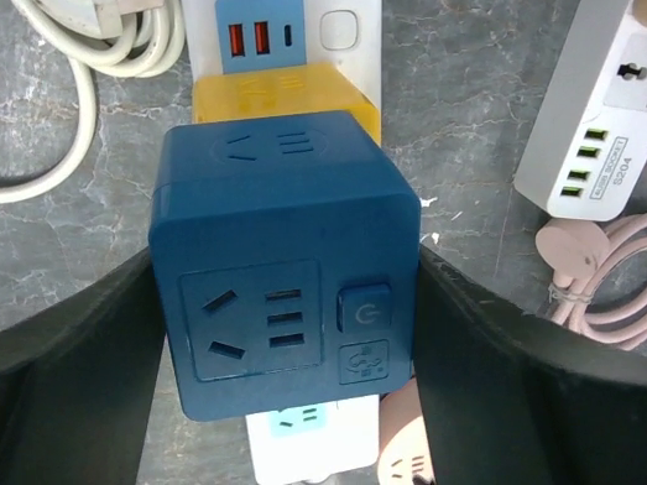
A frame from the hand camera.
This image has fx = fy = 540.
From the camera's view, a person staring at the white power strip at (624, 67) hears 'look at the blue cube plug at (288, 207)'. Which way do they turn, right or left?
Left
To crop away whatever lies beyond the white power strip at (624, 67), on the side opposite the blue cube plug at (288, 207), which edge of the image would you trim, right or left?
Right
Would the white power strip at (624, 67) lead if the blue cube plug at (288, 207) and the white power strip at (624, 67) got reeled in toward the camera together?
No
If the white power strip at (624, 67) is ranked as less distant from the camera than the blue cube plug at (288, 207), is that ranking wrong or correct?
Wrong
